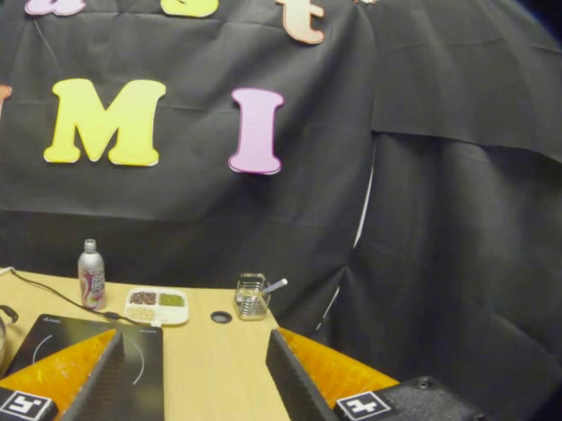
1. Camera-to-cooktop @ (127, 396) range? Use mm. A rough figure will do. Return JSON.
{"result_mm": 305}
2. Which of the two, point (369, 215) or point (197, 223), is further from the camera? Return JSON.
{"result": "point (369, 215)"}
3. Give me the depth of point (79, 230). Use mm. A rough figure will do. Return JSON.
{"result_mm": 709}
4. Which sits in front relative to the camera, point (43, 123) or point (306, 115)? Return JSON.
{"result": "point (43, 123)"}
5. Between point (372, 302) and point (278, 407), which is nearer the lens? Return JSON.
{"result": "point (278, 407)"}
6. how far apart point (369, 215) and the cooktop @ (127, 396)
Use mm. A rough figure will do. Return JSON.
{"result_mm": 917}
